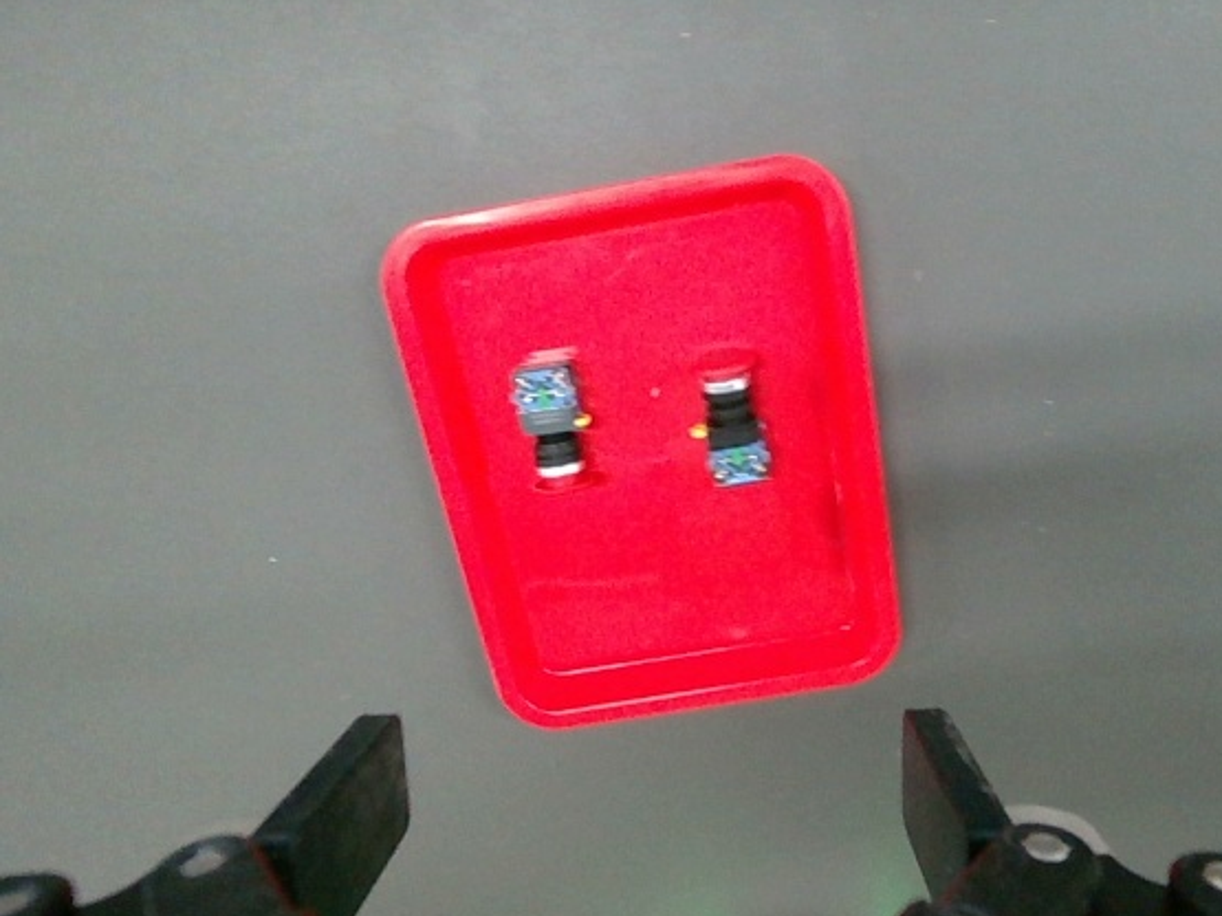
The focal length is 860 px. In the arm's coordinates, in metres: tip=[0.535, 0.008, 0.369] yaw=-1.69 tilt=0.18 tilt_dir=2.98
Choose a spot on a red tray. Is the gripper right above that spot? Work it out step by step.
Red tray: at (848, 346)
Where the gripper would land: (698, 386)
Gap right in the picture ≈ 0.088 m
Gap up in the picture ≈ 0.028 m
Picture right, in the arm's axes = (cos(yaw), sin(yaw)) = (cos(-1.69), sin(-1.69)) = (-0.119, -0.993)
Picture up, in the arm's axes = (-sin(yaw), cos(yaw)) = (0.993, -0.119)
Move = gap right · picture right + gap up · picture up = 0.088 · (-0.119, -0.993) + 0.028 · (0.993, -0.119) = (0.017, -0.091) m
New position = tip + move = (0.535, 0.008) + (0.017, -0.091) = (0.552, -0.083) m
Distance to move = √(0.017² + (-0.091)²) = 0.093 m
Lined up (within 0.02 m)? 0.093 ≥ 0.02, so no
